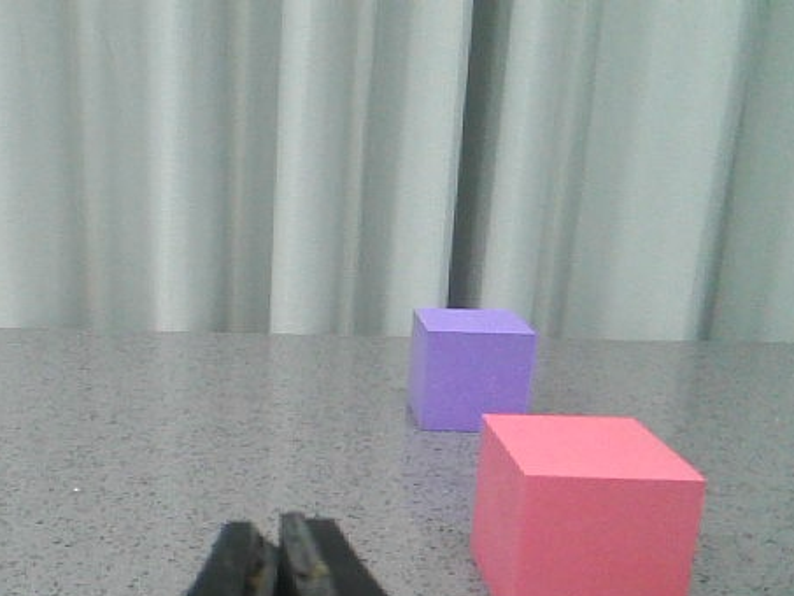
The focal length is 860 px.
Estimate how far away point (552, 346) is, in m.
0.69
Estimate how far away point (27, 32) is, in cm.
64.2
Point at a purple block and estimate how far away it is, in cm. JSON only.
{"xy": [470, 354], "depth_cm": 47.9}
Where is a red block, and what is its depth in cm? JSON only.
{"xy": [586, 503], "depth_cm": 28.4}
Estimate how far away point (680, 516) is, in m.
0.29
